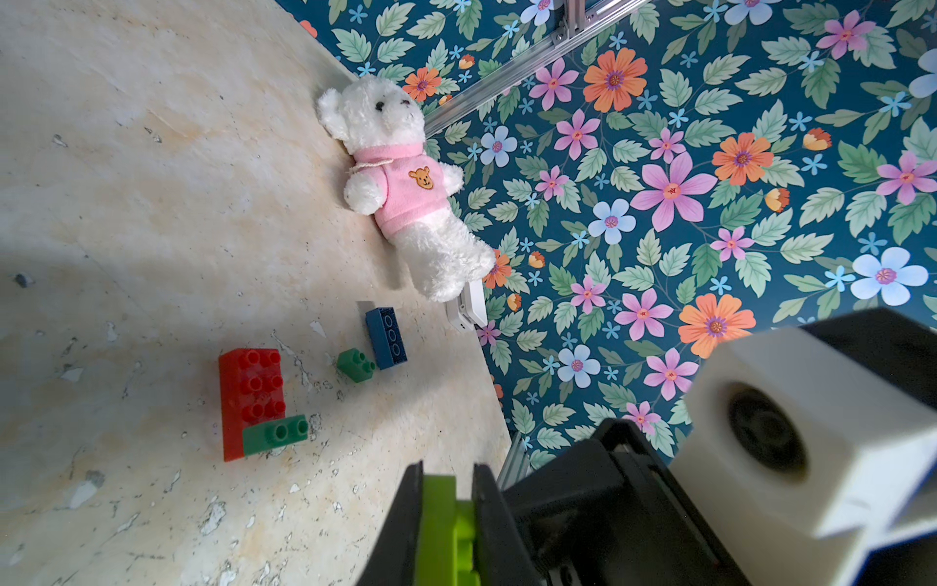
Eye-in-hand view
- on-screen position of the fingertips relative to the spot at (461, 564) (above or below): Above.
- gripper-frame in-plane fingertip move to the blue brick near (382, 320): Left: 8 centimeters, down: 10 centimeters.
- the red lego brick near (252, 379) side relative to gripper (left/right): Left.
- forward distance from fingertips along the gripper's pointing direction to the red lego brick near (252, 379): 10 centimeters.
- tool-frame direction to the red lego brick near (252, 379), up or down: Down.
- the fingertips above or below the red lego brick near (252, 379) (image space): Below.
